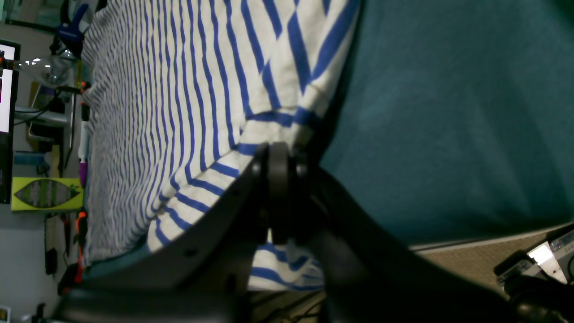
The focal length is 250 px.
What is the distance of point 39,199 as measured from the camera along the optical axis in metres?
0.571

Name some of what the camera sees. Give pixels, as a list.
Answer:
- sleeve (287, 58)

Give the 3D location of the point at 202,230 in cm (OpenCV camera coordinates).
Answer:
(-2.2, 1.8, 6.5)

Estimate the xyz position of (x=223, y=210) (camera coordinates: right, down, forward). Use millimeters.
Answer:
(-19, 15, 73)

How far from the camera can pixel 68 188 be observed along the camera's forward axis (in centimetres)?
59.8

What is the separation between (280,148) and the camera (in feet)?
0.327

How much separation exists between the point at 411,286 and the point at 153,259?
5.5 cm

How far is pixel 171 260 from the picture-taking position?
5.5cm

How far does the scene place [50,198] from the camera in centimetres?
58.1

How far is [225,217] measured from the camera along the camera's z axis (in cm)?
7.0

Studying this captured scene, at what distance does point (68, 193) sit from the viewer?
0.596 metres

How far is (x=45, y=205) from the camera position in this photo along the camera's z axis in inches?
22.62

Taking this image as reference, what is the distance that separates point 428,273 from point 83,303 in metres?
0.065
